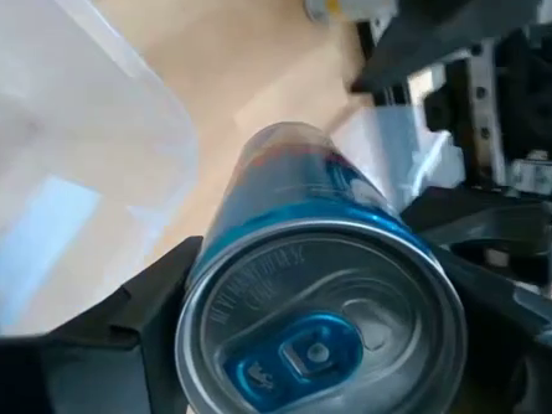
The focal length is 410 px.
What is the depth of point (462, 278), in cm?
7.9
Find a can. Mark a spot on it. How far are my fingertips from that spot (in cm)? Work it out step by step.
Where the fingertips would meet: pixel (300, 258), depth ≈ 10.9 cm
Can: pixel (321, 331), depth ≈ 7.2 cm
Forward = object depth − fingertip depth = 7.2 − 10.9 = -3.7 cm
Right of the fingertips ≈ 0.0 cm
Down from the fingertips ≈ 0.7 cm
Distance = √(forward² + right² + down²) = √((-3.7)² + 0.0² + 0.7²) = 3.8 cm
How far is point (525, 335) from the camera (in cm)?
6.1
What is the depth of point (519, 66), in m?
0.184
